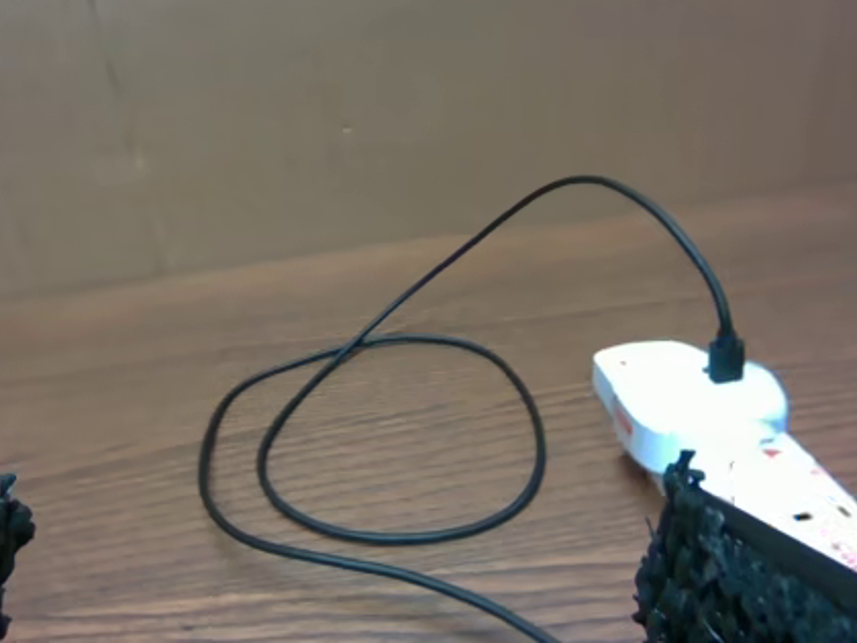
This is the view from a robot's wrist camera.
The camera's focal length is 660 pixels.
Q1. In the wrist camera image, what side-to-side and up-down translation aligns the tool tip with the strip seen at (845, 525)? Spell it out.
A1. Right twenty centimetres; down thirteen centimetres.

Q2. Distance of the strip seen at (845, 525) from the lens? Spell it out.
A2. Twenty-six centimetres.

